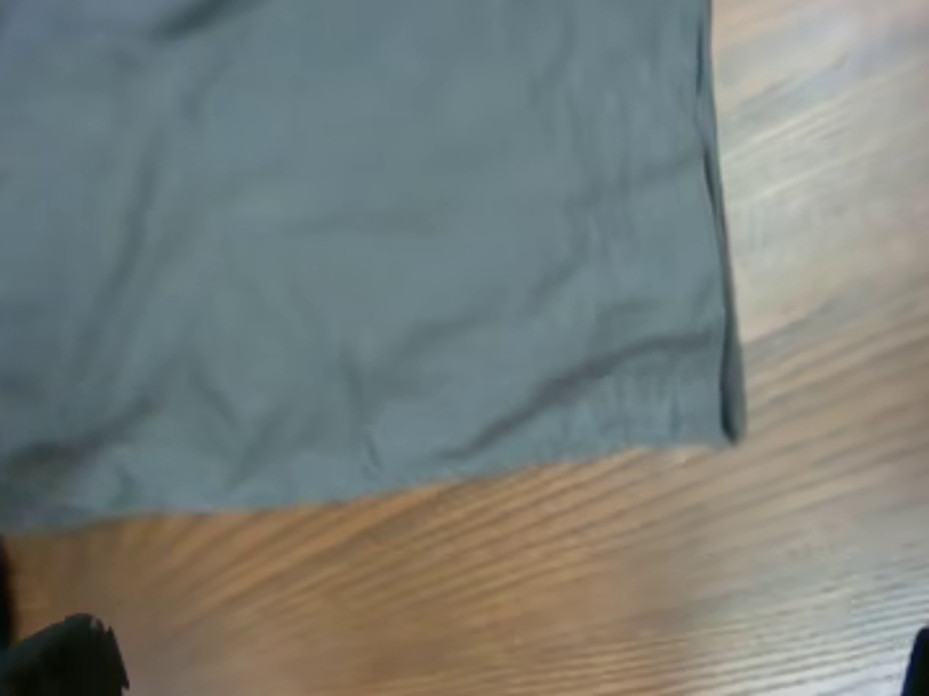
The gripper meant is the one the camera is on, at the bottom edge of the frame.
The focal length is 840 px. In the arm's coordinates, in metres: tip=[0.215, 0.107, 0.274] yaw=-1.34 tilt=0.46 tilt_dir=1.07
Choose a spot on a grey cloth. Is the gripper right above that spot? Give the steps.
Grey cloth: at (288, 135)
Going straight down, the gripper lands at: (742, 361)
Error right in the picture ≈ -0.225 m
Error up in the picture ≈ 0.102 m
Picture right, in the arm's axes = (cos(yaw), sin(yaw)) = (cos(-1.34), sin(-1.34)) = (0.229, -0.973)
Picture up, in the arm's axes = (-sin(yaw), cos(yaw)) = (0.973, 0.229)
Move = error right * picture right + error up * picture up = -0.225 * (0.229, -0.973) + 0.102 * (0.973, 0.229) = (0.048, 0.242) m
Target = tip + move = (0.215, 0.107) + (0.048, 0.242) = (0.263, 0.349) m
Distance to move = sqrt(0.048^2 + 0.242^2) = 0.247 m
Lined up (within 0.02 m)? 0.247 >= 0.02, so no
